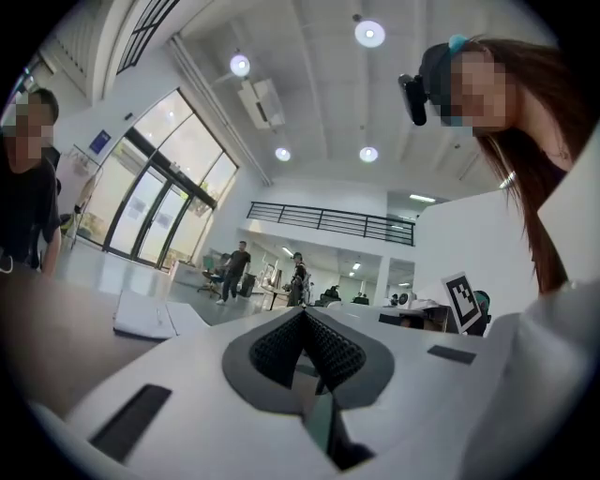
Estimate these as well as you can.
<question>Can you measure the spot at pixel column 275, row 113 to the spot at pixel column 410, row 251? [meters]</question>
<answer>approx 5.320 meters</answer>
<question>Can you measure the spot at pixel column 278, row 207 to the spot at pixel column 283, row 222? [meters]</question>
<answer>approx 0.704 meters</answer>
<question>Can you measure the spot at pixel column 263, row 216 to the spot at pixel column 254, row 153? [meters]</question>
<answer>approx 2.445 meters</answer>
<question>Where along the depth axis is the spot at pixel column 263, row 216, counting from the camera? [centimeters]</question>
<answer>Looks like 524.3 centimeters.</answer>
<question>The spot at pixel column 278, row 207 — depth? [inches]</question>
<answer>Maybe 204.8 inches.</answer>
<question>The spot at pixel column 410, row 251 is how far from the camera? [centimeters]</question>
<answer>Roughly 335.4 centimeters.</answer>
